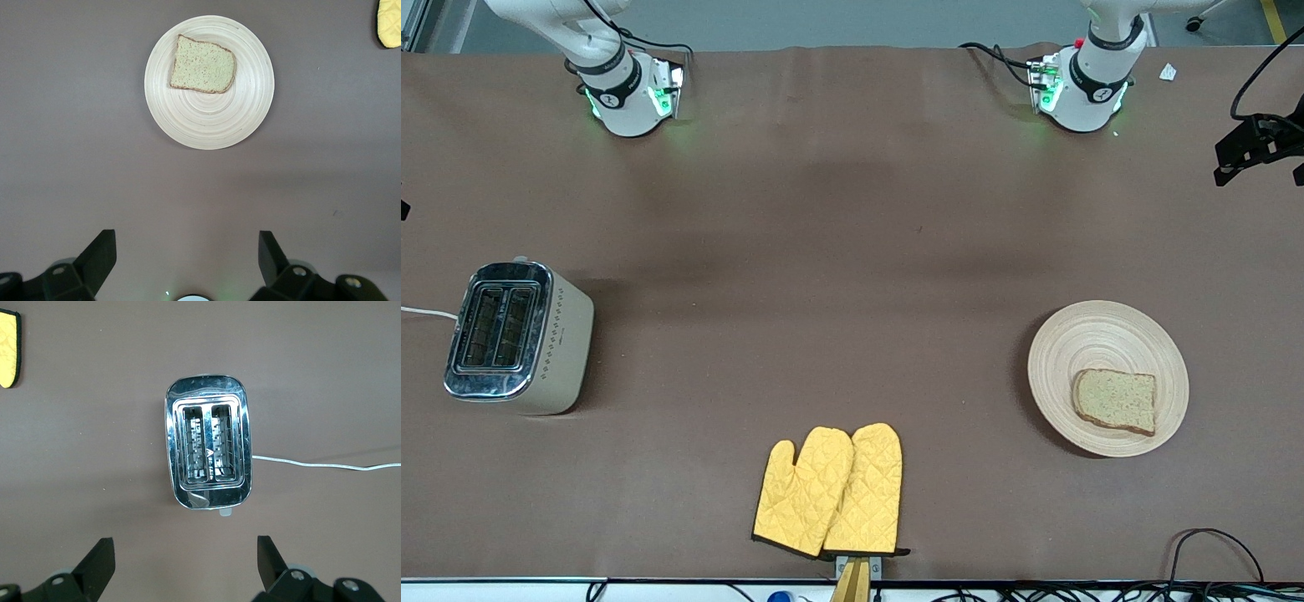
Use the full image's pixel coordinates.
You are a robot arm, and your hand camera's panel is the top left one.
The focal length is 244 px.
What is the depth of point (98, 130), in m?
0.626
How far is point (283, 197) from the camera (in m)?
0.643
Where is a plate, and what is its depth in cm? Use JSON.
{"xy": [213, 119], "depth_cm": 59.9}
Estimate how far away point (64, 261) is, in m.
0.691
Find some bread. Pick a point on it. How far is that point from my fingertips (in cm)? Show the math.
Where the fingertips would meet: at (186, 245), depth ≈ 16.4 cm
Bread: at (204, 64), depth ≈ 56.0 cm
Forward = object depth − fingertip depth = 56.0 − 16.4 = 39.6 cm
Right of the fingertips ≈ 1.4 cm
Down from the fingertips ≈ -26.6 cm
Distance = √(forward² + right² + down²) = √(39.6² + 1.4² + (-26.6)²) = 47.7 cm
